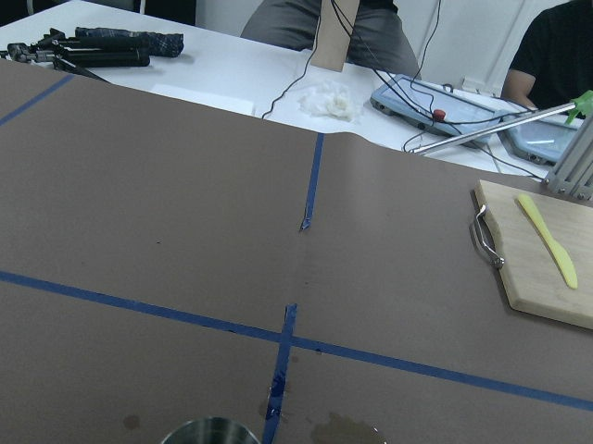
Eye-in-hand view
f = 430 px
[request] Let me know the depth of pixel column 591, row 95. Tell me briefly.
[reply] Roughly 112.9 cm.
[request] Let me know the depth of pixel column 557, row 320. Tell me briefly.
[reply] Roughly 45.3 cm.
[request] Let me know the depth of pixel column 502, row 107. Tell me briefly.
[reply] Roughly 122.5 cm.
